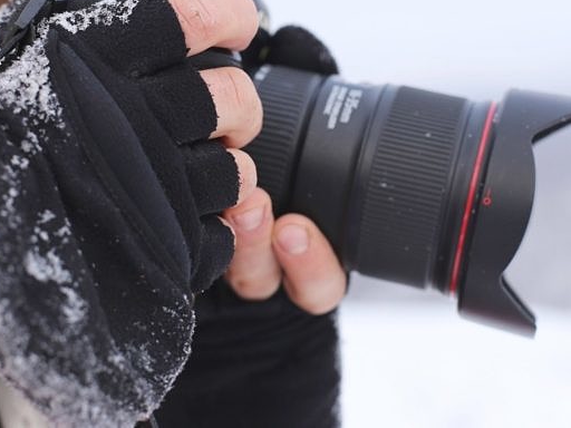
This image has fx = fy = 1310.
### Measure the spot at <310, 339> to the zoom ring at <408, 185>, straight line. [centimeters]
~11.3 cm

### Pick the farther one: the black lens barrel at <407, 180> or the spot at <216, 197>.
The more distant is the black lens barrel at <407, 180>.

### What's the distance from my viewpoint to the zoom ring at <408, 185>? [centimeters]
55.3 cm.

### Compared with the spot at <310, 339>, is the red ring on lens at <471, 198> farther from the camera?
No.

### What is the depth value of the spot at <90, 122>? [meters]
About 0.442 m from the camera.

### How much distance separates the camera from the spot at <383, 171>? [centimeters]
The camera is 55.3 cm from the spot at <383, 171>.

